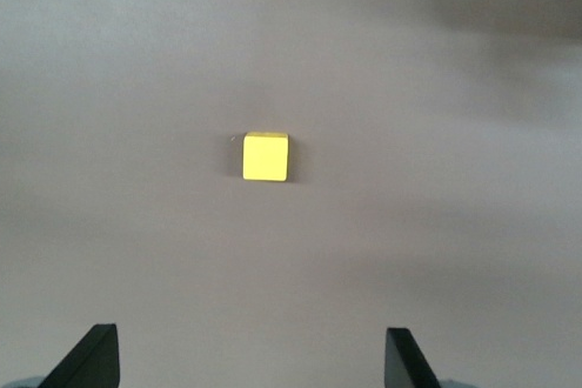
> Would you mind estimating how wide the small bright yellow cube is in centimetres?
5.1 centimeters.
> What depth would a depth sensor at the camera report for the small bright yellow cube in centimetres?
51.6 centimeters.
